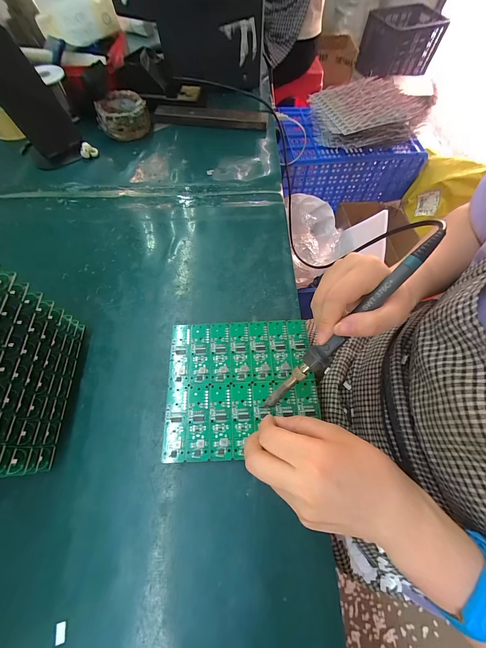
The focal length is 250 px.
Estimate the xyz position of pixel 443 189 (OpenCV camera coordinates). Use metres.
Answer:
(0.805, -0.538, 1.020)

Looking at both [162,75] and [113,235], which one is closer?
[113,235]

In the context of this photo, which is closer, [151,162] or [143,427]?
[143,427]

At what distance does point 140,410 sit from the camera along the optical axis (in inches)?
10.25

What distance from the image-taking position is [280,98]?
48.52 inches

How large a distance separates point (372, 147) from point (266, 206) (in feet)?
2.827

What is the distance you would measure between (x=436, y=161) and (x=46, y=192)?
1.300 m

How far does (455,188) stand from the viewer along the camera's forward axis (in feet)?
3.312

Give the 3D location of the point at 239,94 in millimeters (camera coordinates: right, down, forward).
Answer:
(-6, -442, 491)

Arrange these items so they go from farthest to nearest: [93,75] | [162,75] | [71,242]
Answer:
[162,75]
[93,75]
[71,242]

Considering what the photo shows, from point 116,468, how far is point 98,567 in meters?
0.071

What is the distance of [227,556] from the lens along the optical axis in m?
0.211

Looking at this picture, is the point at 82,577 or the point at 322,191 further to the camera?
the point at 322,191

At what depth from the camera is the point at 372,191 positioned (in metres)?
1.080

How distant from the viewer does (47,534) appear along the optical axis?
0.218 metres

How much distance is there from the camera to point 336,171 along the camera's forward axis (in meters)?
0.994

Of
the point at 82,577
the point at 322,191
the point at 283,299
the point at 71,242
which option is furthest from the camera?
the point at 322,191

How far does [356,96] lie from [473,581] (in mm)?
1324

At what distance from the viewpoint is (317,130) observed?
988mm

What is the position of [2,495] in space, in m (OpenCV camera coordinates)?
(-0.215, 0.153, 0.227)

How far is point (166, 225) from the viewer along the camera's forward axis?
371mm

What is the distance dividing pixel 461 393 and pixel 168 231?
370 mm

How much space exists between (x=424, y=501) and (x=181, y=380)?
0.218 metres
